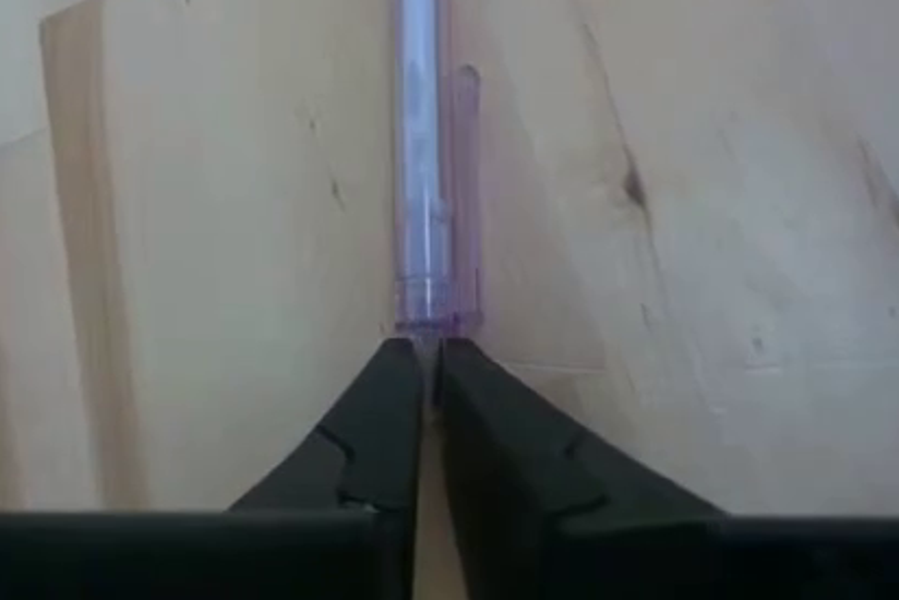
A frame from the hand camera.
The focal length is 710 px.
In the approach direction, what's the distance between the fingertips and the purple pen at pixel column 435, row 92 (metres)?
0.009 m
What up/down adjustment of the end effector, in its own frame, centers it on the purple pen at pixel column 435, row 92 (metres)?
0.040 m up
